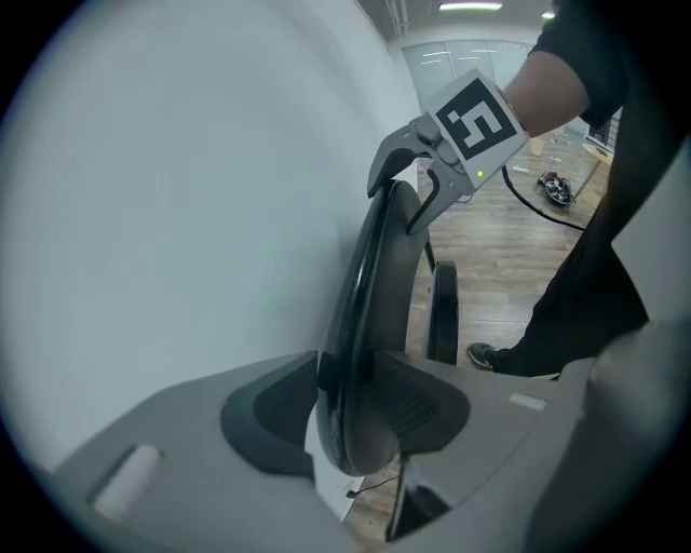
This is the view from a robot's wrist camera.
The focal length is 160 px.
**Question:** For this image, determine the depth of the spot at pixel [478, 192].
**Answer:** 131.6 centimetres

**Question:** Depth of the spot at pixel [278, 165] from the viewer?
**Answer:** 15.2 centimetres

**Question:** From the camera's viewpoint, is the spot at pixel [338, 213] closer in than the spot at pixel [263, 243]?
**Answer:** Nope

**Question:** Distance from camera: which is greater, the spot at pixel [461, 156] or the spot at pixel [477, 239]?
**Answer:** The spot at pixel [477, 239]

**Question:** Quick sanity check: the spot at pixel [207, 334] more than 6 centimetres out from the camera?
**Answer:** Yep

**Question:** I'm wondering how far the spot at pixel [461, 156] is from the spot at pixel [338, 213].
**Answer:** 18.6 centimetres

